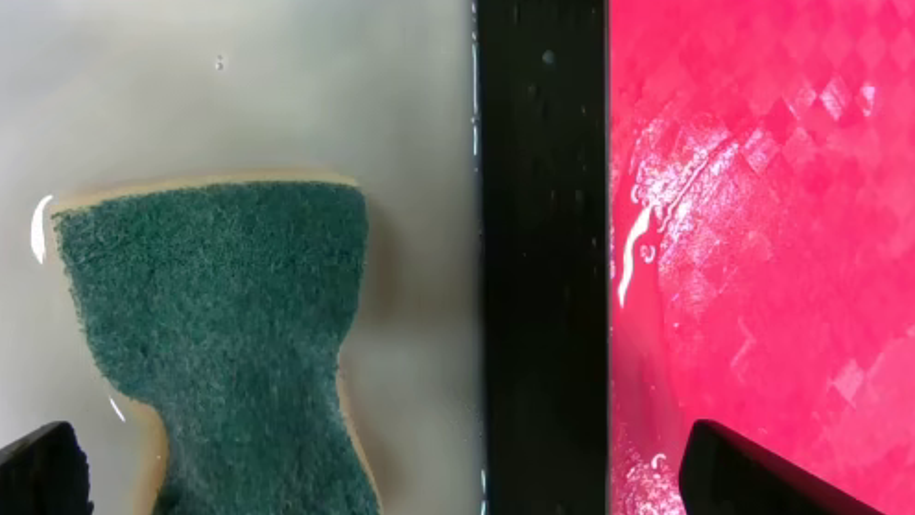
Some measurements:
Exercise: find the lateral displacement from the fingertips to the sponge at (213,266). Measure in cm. left 3.0 cm
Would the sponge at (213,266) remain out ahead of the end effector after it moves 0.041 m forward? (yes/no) no
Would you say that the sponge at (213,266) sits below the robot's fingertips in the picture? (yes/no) no
